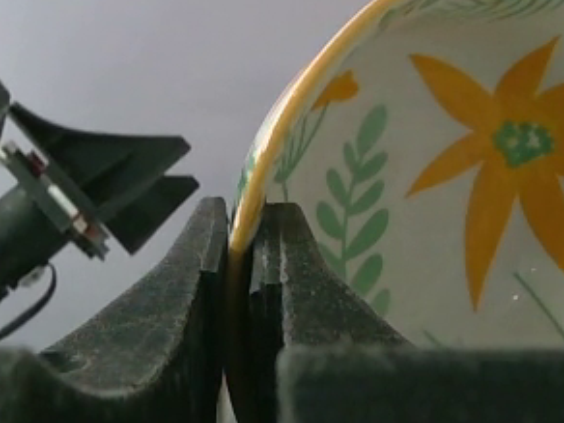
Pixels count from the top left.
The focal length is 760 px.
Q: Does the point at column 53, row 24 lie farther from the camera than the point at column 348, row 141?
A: Yes
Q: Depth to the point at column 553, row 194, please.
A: 0.186 m
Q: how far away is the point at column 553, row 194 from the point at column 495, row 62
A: 0.039 m
